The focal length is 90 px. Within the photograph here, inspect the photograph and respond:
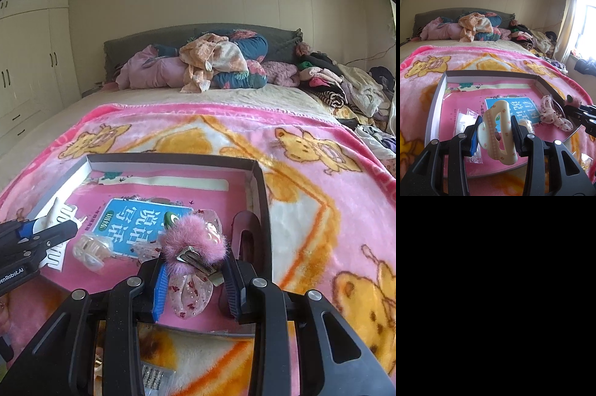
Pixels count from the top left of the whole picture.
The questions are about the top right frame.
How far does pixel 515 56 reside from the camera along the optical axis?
561mm

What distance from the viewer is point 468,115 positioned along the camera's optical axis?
0.146 metres

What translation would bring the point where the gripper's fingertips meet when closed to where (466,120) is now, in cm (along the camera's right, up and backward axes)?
(-4.6, -0.3, -0.6)

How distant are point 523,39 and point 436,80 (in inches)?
61.13

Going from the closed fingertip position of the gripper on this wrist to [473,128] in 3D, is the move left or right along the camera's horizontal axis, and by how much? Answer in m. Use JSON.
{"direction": "left", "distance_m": 0.022}

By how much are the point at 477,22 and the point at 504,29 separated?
2.641 feet

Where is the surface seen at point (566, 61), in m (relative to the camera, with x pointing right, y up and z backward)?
(1.380, 0.714, -1.382)

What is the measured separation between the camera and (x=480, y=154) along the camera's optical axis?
0.108m

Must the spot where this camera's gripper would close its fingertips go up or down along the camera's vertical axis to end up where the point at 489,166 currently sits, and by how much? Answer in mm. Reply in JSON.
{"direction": "down", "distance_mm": 65}

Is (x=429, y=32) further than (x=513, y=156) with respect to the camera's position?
Yes

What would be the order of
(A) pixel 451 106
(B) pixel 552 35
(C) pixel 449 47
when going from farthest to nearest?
(B) pixel 552 35 > (C) pixel 449 47 > (A) pixel 451 106

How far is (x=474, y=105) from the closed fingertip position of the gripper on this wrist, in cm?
7.3

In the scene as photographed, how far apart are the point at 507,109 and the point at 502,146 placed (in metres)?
0.049

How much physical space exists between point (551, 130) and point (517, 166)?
0.429ft

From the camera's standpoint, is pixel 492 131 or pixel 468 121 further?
pixel 468 121

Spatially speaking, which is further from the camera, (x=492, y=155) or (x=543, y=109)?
(x=543, y=109)

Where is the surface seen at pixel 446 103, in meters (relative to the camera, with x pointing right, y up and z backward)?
(-0.108, -0.011, -0.172)

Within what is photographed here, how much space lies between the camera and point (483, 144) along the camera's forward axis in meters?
0.091

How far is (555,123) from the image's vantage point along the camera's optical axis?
161mm

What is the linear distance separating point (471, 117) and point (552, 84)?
368mm

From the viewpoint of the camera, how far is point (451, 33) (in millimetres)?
765

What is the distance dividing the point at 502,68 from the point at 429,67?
0.974 feet

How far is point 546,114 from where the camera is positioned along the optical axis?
164mm

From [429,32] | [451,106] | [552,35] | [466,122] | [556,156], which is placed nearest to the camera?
[556,156]

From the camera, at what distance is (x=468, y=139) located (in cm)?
7.5

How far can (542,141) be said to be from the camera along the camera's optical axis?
7.1 centimetres

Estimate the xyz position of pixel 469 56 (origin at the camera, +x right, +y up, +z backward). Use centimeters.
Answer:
(-13.1, 19.4, -38.9)
